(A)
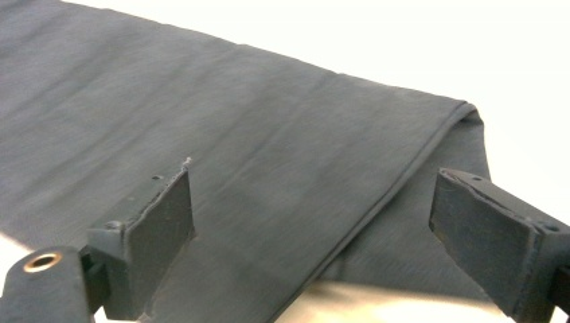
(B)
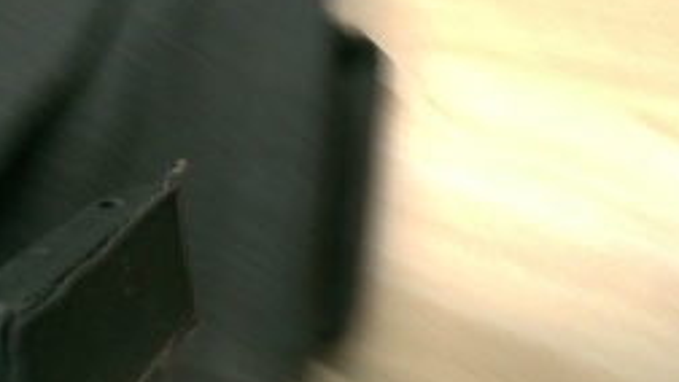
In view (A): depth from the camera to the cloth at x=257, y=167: about 163 mm
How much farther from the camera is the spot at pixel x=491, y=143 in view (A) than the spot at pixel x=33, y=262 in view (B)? 89 mm
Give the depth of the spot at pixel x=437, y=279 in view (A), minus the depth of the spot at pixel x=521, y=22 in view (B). -67 mm
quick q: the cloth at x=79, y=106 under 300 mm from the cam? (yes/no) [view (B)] yes
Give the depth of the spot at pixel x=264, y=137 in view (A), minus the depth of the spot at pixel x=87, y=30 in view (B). -27 mm
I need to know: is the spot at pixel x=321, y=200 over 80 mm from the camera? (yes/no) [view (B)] yes
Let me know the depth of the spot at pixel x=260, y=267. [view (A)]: about 138 mm
